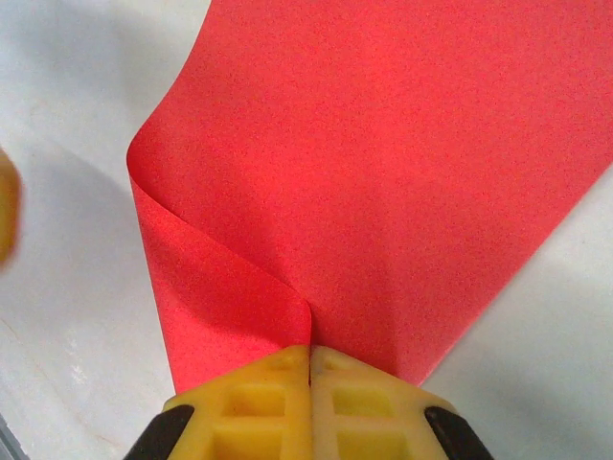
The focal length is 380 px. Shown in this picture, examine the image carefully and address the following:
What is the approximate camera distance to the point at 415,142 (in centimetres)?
7.8

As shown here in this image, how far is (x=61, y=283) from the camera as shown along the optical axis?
6.11 inches

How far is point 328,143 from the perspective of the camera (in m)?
0.09

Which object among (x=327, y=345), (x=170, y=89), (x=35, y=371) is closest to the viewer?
(x=327, y=345)

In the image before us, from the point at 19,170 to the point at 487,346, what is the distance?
191 millimetres

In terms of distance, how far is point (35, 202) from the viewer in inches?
6.28

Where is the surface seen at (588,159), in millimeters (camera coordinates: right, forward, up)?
(48, 64, 12)

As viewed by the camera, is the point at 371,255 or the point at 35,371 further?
the point at 35,371

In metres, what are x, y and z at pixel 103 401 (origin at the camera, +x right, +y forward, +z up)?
(-0.080, 0.148, -0.068)

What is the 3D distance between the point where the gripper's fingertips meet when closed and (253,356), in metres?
0.02

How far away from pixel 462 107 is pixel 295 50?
0.136 ft

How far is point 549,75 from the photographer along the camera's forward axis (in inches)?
2.57

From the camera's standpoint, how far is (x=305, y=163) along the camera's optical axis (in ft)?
0.30

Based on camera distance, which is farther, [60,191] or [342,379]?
[60,191]

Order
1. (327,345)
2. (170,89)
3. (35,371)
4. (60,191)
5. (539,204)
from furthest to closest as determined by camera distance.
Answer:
1. (35,371)
2. (60,191)
3. (170,89)
4. (327,345)
5. (539,204)

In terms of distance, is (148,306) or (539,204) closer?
(539,204)

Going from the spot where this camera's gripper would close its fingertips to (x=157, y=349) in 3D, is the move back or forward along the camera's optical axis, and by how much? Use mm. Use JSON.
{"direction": "forward", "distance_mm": 34}

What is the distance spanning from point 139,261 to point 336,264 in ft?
0.25

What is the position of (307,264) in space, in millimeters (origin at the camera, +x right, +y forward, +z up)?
(1, 91, -8)

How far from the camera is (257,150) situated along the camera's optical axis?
98 millimetres

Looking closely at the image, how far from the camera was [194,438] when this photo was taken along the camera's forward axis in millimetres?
56

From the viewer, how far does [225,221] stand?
104 millimetres

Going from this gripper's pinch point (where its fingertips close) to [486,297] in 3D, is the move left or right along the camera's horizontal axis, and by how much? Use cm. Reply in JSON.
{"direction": "right", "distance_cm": 3.5}

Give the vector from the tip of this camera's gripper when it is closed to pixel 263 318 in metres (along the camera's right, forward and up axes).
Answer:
(-0.012, 0.004, 0.011)

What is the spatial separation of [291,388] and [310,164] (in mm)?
50

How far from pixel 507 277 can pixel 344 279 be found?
0.03m

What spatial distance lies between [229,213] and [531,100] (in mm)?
73
